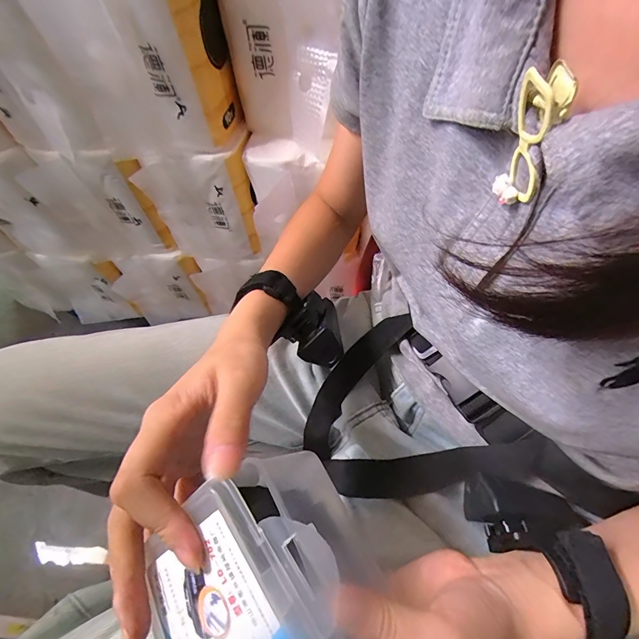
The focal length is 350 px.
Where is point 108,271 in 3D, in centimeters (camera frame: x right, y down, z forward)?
(-41.1, -9.4, 68.2)

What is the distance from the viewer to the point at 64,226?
581 mm

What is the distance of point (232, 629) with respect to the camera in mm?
138

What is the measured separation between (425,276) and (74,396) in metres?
0.32

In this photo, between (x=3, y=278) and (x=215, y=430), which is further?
(x=3, y=278)

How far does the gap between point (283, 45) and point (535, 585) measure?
1.676 feet

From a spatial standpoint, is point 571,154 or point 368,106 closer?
point 571,154

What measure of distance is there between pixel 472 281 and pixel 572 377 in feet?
0.23

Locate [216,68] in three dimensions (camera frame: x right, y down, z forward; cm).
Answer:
(-12.2, -29.5, 41.2)

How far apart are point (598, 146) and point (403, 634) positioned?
19.0 centimetres

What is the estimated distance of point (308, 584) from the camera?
0.431ft

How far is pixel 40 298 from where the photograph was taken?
789 mm

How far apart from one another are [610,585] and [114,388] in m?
0.38

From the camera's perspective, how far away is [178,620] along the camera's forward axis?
15.5 centimetres

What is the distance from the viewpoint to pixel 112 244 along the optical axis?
62.3cm

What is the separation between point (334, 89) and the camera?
276 millimetres

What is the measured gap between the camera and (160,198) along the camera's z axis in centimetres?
52.7

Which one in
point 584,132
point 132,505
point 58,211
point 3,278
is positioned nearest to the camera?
point 584,132

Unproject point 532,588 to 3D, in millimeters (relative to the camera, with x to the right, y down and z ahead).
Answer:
(111, 140, 183)

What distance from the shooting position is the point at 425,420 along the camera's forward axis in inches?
11.44

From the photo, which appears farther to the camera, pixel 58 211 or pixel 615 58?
pixel 58 211

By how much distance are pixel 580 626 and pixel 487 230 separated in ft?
0.68

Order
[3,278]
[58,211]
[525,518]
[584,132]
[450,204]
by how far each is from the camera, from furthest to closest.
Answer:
[3,278] > [58,211] > [525,518] > [450,204] > [584,132]
